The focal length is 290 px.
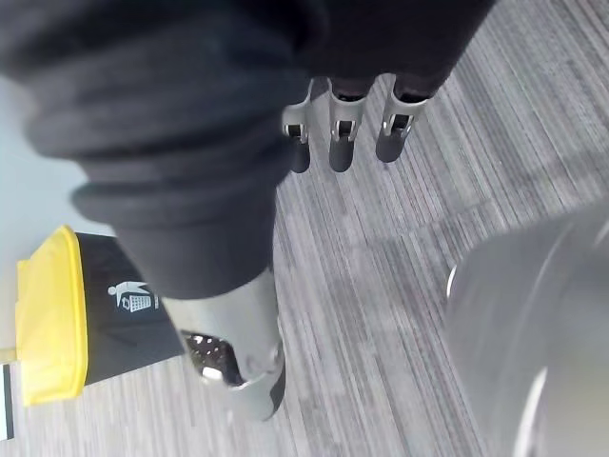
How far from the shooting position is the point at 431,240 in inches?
21.29

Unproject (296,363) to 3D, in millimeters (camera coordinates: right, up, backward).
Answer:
(-4, -286, -658)

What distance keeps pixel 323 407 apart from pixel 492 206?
514mm

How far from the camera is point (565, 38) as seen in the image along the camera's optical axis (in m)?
0.468

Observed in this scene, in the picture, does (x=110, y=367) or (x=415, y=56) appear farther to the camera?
(x=110, y=367)

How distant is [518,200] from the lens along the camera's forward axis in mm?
478

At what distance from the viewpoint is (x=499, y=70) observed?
0.520 meters

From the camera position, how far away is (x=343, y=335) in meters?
0.606

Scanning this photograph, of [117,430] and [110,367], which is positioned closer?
[110,367]

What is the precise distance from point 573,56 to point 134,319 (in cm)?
99.3

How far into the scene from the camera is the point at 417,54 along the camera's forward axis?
0.062 m

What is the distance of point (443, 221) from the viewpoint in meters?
0.535

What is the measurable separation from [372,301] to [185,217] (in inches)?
22.63

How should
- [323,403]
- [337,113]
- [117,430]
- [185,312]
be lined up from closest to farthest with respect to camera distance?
[185,312] < [337,113] < [323,403] < [117,430]

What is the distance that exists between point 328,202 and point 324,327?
0.285 m

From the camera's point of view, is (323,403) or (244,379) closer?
(244,379)

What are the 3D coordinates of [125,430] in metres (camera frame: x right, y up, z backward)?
(-0.612, -0.678, -1.001)

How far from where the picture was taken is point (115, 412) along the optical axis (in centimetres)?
105.1

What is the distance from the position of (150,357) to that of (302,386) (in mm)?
362

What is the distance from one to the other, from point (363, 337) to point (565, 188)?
1.382 ft

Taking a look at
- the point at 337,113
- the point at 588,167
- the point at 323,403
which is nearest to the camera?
the point at 337,113

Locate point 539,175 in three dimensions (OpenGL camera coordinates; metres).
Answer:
(0.394, 0.104, -0.467)

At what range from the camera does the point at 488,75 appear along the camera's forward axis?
1.735ft
